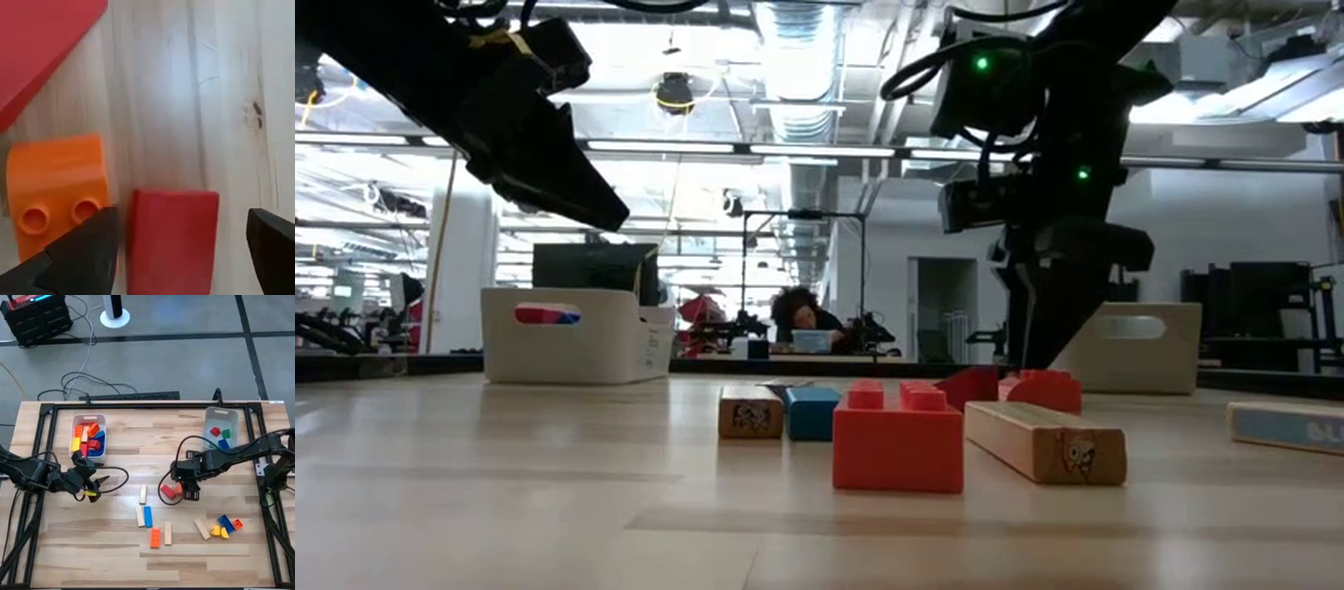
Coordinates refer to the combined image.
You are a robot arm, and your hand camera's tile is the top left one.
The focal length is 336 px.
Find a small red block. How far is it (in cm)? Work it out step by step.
Position in the image: (173, 242)
Edge pixels: (127, 243), (214, 245)
Size in the image = √((214 − 127)² + (245 − 243)²) = 87 px
Physical size ≈ 2.9 cm
Depth = focal length × physical size / size in the image = 336 × 2.9 / 87 = 11.2 cm
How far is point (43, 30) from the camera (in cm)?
10.7
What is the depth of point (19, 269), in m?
0.07
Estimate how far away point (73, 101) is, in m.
0.12
